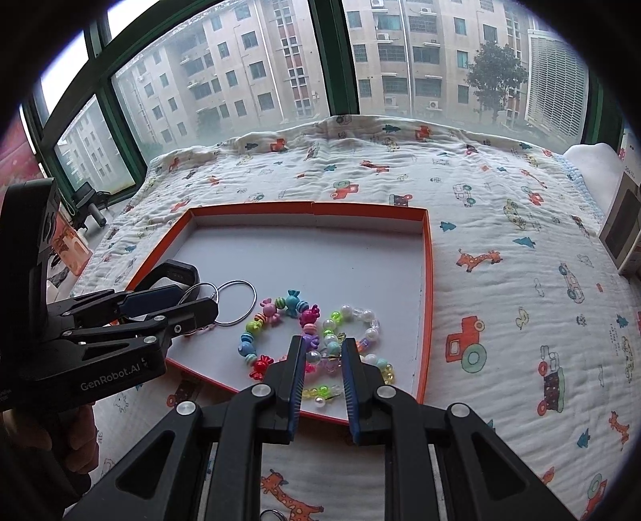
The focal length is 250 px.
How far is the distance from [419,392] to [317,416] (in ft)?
0.194

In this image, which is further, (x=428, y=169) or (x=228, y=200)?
(x=228, y=200)

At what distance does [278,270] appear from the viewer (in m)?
0.231

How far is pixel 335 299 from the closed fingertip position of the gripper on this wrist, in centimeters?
7.4

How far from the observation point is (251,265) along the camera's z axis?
0.796 feet

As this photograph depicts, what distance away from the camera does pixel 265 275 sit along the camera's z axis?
0.231 meters

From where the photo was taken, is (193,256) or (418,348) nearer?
(418,348)

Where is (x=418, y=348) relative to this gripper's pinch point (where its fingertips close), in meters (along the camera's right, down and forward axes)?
(0.067, 0.014, 0.030)

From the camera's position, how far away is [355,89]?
0.358 meters

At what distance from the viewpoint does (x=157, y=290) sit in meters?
0.173

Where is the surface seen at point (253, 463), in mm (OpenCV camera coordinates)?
(-17, 48, 48)

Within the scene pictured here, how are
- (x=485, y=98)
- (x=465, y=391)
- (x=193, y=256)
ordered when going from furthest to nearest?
(x=485, y=98) > (x=193, y=256) > (x=465, y=391)

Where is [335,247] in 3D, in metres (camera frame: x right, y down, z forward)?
(0.013, -0.029, 0.239)

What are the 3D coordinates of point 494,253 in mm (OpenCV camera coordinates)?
(171, -24, 201)

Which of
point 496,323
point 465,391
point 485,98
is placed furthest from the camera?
point 485,98

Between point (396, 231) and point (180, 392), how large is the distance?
249 mm

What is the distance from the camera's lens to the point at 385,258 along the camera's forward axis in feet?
0.719

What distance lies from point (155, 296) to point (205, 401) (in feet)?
0.314

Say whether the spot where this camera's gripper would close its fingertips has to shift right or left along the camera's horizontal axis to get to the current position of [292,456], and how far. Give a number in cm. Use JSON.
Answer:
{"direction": "left", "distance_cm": 2.0}

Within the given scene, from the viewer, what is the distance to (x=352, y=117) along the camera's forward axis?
0.374 metres

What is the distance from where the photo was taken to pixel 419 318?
17.4 cm

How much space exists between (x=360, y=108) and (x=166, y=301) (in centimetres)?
45.4

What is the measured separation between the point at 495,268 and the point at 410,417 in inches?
7.59

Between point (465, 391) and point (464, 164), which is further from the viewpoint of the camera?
point (464, 164)

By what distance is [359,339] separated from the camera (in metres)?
0.173

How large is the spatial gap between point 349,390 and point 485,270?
0.594 feet

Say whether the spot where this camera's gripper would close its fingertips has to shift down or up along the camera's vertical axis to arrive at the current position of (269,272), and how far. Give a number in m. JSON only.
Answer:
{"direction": "up", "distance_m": 0.041}
